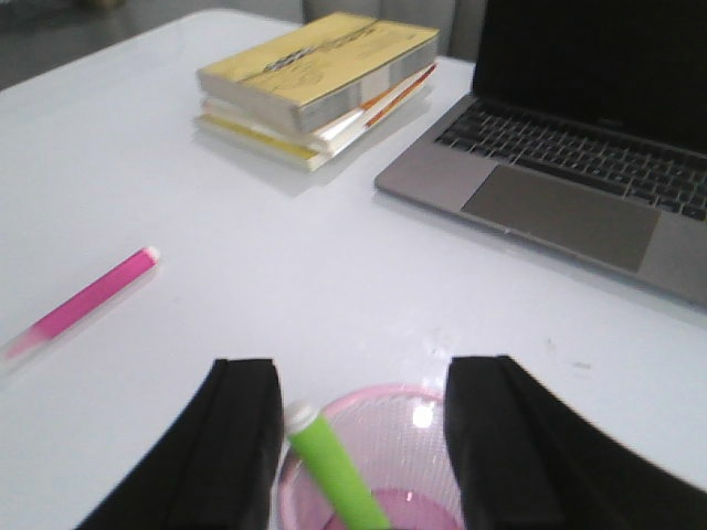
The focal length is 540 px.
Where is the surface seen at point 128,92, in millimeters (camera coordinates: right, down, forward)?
(-281, -198, 668)

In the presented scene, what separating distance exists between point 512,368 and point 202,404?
5.8 centimetres

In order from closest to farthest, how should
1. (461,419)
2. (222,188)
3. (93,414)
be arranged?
1. (461,419)
2. (93,414)
3. (222,188)

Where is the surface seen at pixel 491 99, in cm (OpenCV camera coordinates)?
(14.2, -16.3, 57.7)

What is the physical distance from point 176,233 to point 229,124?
141 millimetres

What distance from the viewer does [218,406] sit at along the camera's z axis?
96mm

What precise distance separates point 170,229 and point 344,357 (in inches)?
8.05

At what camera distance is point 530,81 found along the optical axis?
0.548 meters

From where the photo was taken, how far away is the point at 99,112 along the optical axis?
62.9 centimetres

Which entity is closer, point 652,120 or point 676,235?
point 676,235

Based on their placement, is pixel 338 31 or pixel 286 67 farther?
pixel 338 31

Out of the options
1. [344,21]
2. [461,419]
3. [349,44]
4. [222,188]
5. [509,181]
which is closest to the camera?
[461,419]

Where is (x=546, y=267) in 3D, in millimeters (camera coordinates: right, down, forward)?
(139, 11, 400)

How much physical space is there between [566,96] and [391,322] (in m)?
0.319

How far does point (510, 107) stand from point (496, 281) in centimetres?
24.7

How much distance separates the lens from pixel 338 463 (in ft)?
0.621

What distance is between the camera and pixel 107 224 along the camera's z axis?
46.7 centimetres

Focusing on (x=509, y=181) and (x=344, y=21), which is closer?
(x=509, y=181)

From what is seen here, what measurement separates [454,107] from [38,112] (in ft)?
1.575

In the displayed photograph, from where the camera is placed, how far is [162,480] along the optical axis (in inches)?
3.11

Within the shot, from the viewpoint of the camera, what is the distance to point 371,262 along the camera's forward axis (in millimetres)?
416

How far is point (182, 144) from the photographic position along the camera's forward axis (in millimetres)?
566

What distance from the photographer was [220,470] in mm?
81
